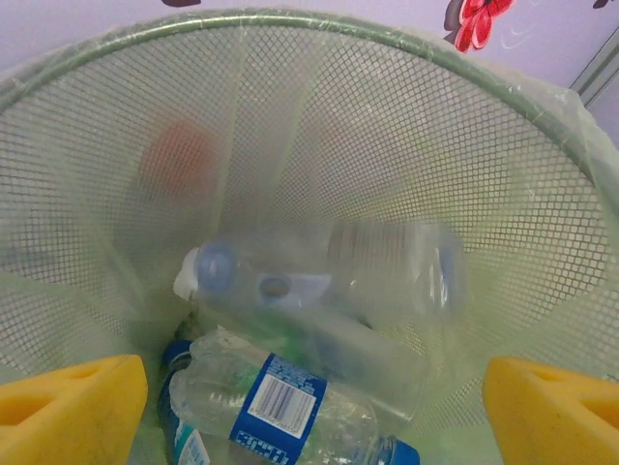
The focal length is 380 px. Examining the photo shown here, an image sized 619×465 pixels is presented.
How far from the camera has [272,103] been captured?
0.226 m

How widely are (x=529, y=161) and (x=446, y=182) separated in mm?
49

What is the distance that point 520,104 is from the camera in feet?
0.560

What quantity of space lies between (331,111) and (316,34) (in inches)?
1.80

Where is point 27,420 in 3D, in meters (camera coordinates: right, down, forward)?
(-0.046, 0.031, 0.061)

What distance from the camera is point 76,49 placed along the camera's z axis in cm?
15.7

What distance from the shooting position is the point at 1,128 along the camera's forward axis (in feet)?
0.464

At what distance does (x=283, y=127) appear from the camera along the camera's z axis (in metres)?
0.240

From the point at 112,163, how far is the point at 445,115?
0.176 metres

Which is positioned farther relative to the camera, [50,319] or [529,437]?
[50,319]

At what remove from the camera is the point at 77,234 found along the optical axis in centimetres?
19.0

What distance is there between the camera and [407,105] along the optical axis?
20.9 centimetres

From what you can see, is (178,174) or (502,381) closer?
(502,381)

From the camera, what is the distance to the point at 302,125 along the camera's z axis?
0.239 metres

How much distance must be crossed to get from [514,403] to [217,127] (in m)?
0.205

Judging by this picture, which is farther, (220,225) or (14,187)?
(220,225)

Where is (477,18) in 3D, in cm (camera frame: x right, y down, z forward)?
(16.6, -21.1, 37.2)
